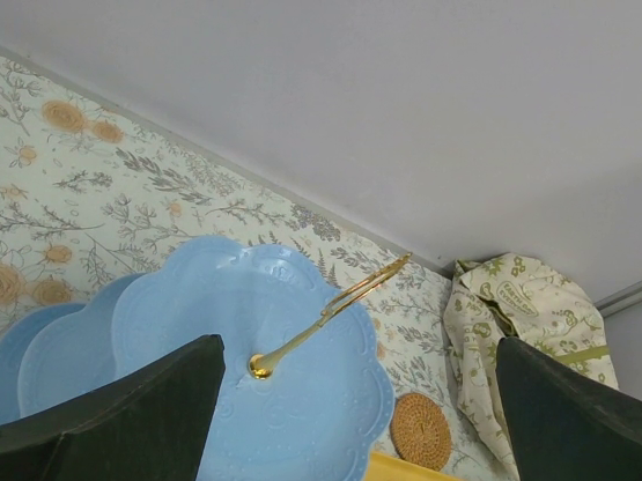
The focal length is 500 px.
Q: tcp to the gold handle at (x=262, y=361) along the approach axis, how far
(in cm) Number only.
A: 5.6
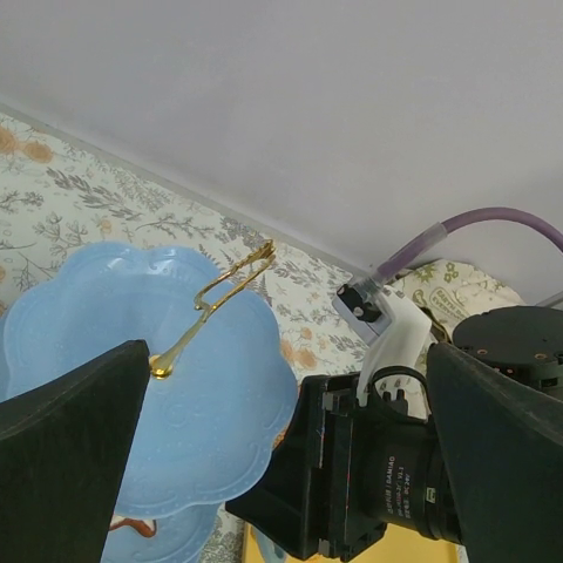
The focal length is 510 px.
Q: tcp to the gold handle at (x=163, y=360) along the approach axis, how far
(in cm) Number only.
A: 6.4
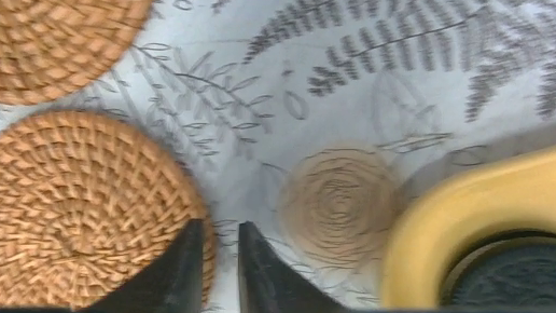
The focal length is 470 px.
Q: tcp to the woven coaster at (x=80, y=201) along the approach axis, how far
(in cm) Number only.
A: 1.3
